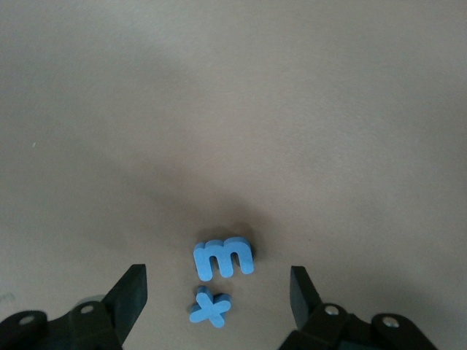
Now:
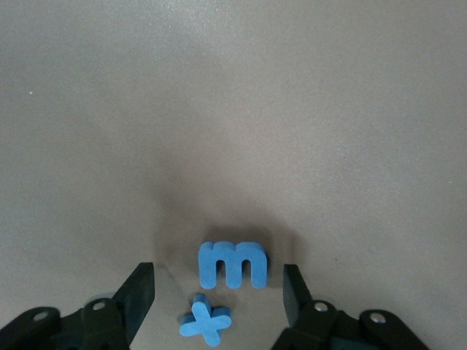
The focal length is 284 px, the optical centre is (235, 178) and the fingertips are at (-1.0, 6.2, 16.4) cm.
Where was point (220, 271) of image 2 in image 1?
[214, 264]
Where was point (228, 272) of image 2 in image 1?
[220, 264]
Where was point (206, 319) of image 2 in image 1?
[210, 305]
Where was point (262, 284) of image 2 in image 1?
[250, 270]
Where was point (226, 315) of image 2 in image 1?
[226, 300]
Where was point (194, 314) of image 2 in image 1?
[199, 303]
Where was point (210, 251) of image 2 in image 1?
[203, 250]
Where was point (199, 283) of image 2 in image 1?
[198, 277]
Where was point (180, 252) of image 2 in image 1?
[175, 248]
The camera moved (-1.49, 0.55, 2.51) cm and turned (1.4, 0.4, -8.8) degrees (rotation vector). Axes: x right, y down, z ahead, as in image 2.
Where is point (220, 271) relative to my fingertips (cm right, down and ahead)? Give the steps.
Same point in image 1: (214, 264)
Lens distortion: small
Without the rotation = (214, 264) rotated by (-1.4, -0.4, 8.8) degrees = (198, 267)
Parallax in x = 198 - 220 = -22 px
Pixels from centre = 198 - 235 = -37 px
Depth = (focal length * move right - pixels from centre * move ahead) / parallax = (284 * (-1.49) - (-37) * 2.51) / (-22) = (-423.16 - (-92.87)) / (-22) = -330.29 / (-22) = 15.0 cm
Right of the camera = (x - centre x) * depth / focal length = (220 - 235) * 15.0 / 284 = -0.8 cm
Down from the camera = (y - centre y) * depth / focal length = (271 - 178) * 15.0 / 284 = 4.9 cm
Offset = (right, down, depth) - fingertips = (-0.8, 4.9, 15.0) - (-1.0, 6.2, 16.4) = (0.2, -1.3, -1.4) cm
Between the fingers? maybe
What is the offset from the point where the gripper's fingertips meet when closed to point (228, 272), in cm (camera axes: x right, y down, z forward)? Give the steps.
Same point in image 1: (220, 264)
Lens distortion: small
Without the rotation = (220, 264) rotated by (-1.4, -0.4, 8.8) degrees = (204, 268)
Parallax in x = 204 - 228 = -24 px
Pixels from centre = 204 - 235 = -31 px
Depth = (focal length * move right - pixels from centre * move ahead) / parallax = (284 * (-1.49) - (-31) * 2.51) / (-24) = (-423.16 - (-77.81)) / (-24) = -345.35 / (-24) = 14.4 cm
Right of the camera = (x - centre x) * depth / focal length = (228 - 235) * 14.4 / 284 = -0.4 cm
Down from the camera = (y - centre y) * depth / focal length = (272 - 178) * 14.4 / 284 = 4.8 cm
Offset = (right, down, depth) - fingertips = (-0.4, 4.8, 14.4) - (-1.0, 6.2, 16.4) = (0.6, -1.4, -2.0) cm
Between the fingers? maybe
